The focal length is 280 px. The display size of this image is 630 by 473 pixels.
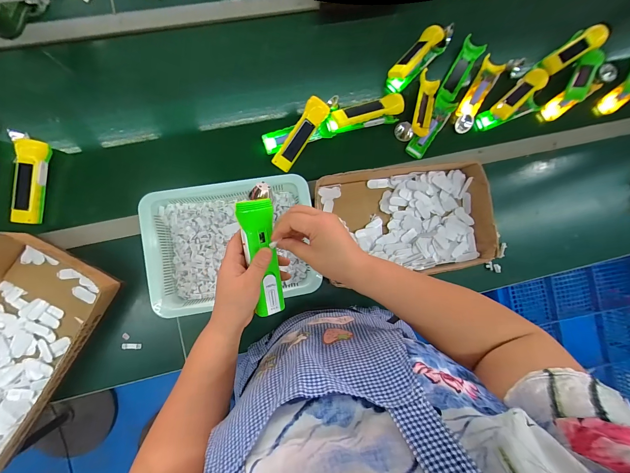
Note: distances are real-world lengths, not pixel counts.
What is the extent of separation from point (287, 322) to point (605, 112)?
108.2 cm

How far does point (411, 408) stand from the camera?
237 millimetres

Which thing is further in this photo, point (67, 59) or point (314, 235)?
point (67, 59)

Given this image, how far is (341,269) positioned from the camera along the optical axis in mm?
334

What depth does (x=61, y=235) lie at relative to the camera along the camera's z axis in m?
0.591

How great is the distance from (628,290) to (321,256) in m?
1.701

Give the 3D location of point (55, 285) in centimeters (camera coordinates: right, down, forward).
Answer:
(-53.7, 10.0, 57.6)

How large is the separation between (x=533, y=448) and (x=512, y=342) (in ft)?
0.615

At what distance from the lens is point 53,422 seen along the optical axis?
112.0cm

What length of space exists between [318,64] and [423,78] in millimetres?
258

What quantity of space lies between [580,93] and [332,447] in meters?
1.028

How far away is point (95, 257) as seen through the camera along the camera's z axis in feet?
2.022

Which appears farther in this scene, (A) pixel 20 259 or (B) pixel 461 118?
(B) pixel 461 118

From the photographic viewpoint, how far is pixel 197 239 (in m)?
0.582

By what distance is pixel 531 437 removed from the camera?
194 millimetres

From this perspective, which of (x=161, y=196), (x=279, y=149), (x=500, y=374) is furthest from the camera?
(x=279, y=149)

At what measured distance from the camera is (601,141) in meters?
0.774

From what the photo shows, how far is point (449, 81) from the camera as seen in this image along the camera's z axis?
2.344 ft

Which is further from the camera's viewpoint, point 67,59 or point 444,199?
point 67,59

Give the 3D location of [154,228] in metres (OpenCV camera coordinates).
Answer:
(-0.304, -0.014, 0.527)

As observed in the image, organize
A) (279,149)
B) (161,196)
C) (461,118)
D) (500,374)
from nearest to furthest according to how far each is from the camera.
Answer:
(500,374)
(161,196)
(279,149)
(461,118)

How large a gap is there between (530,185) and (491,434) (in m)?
0.874

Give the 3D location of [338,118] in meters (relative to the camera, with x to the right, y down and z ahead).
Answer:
(0.052, -0.263, 0.620)
